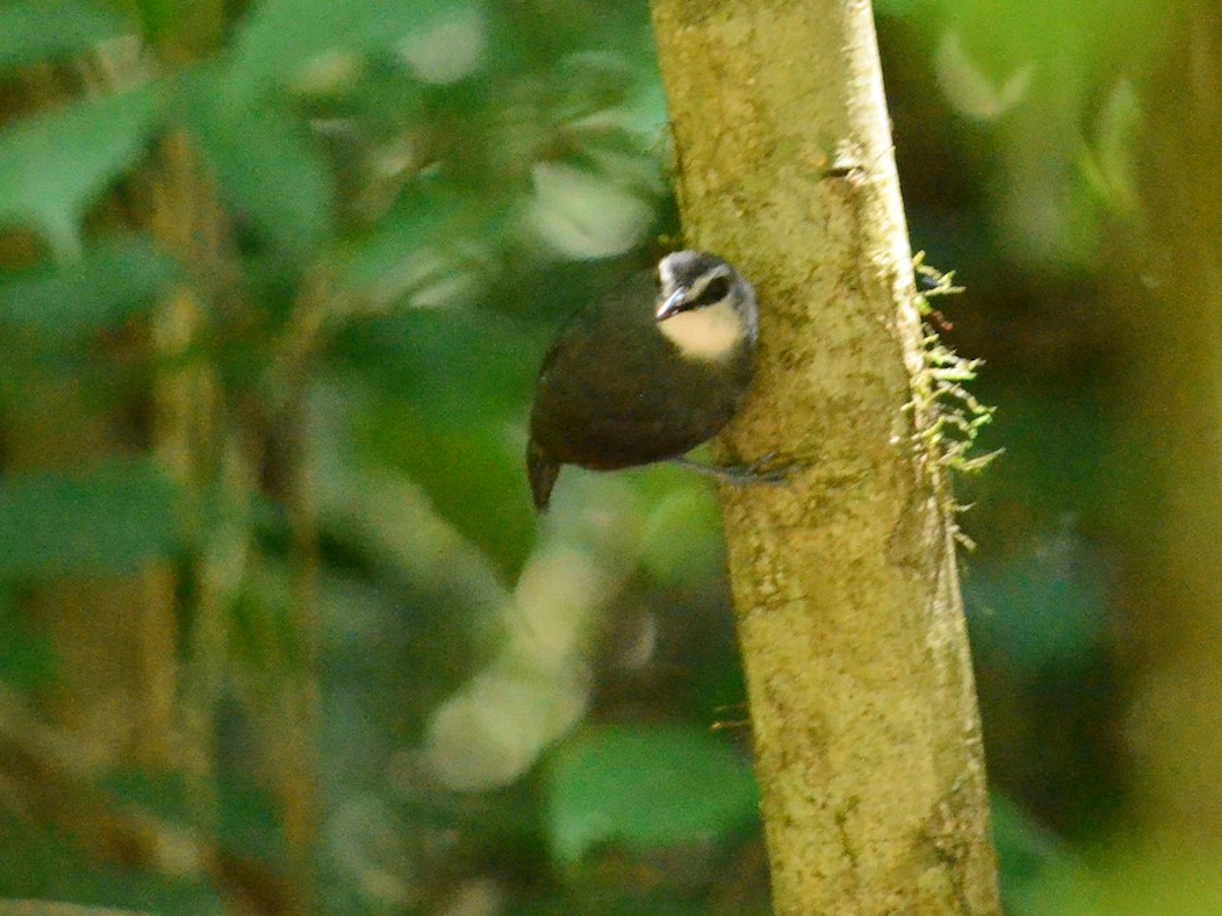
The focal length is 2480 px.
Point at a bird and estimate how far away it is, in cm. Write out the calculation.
Location: (646, 374)
Endpoints: (532, 476), (749, 283)
Span in pixels = sqrt((749 - 532)^2 + (476 - 283)^2) = 290 px
True span: about 11.0 cm
Depth = focal length * true span / span in pixels = 2480 * 11.0 / 290 = 94.1 cm
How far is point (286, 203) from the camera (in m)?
1.077
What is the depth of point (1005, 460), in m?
1.292
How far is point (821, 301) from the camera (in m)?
0.862
